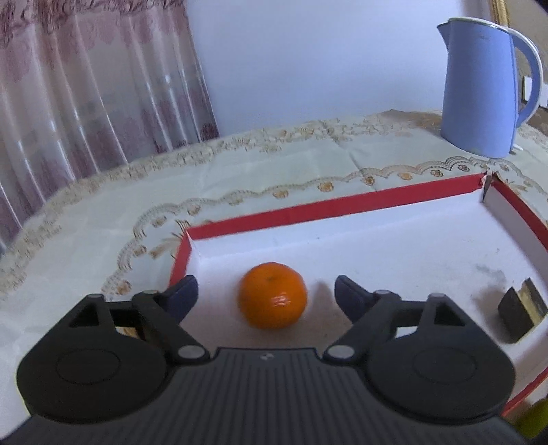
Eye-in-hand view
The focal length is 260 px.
Q1. red tray visible? Return a boolean.
A1. True

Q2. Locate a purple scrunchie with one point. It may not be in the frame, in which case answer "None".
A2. None

Q3. The spot at pixel (262, 34) — depth? Answer in a sentence.
A3. The camera is separated from the spot at pixel (262, 34) by 84.8 cm.

Q4. Find the distance between the spot at pixel (271, 267) and the camera. Answer in a sentence.
A4. The spot at pixel (271, 267) lies at roughly 16.1 cm from the camera.

